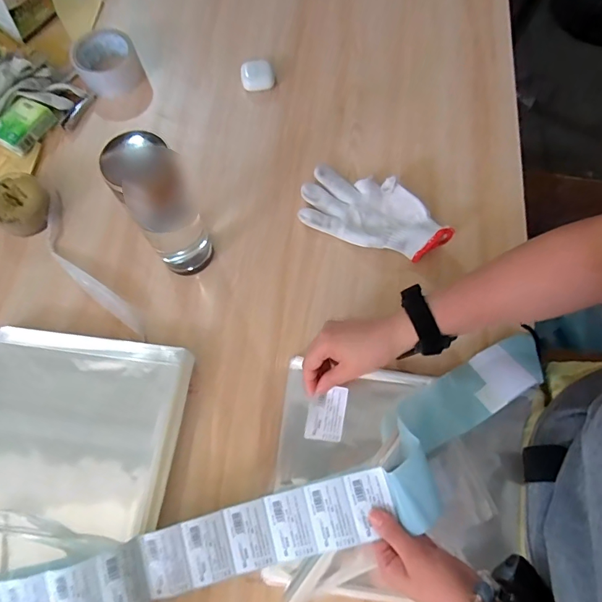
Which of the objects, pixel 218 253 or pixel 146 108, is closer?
pixel 218 253

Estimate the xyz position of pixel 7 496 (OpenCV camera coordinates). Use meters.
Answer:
(-0.305, 0.203, 0.440)

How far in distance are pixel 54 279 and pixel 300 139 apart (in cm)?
38.7

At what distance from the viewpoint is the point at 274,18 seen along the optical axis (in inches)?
29.34

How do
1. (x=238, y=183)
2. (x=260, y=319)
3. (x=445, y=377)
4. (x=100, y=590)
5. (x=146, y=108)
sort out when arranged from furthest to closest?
(x=146, y=108) → (x=238, y=183) → (x=260, y=319) → (x=445, y=377) → (x=100, y=590)

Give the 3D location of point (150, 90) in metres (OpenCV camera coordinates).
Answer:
(-0.233, -0.325, 0.655)

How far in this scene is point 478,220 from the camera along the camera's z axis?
54.9cm

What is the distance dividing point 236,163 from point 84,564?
489 mm

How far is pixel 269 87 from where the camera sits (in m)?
0.639

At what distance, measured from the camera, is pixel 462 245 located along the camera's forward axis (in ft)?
1.791

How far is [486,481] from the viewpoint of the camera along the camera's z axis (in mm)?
452

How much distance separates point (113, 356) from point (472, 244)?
1.508ft

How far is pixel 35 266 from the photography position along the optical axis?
1.788 ft

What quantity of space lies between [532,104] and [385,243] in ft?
5.159

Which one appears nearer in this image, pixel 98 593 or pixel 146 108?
pixel 98 593

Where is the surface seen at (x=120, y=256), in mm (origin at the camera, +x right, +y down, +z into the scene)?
(-235, -58, 553)

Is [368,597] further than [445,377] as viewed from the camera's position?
No

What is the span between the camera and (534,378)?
448 millimetres

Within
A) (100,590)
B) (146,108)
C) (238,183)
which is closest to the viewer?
(100,590)

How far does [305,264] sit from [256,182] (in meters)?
0.139

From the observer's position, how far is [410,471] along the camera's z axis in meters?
0.376

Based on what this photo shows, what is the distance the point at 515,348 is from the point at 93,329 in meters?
0.499

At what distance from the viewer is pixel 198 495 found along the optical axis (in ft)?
1.457
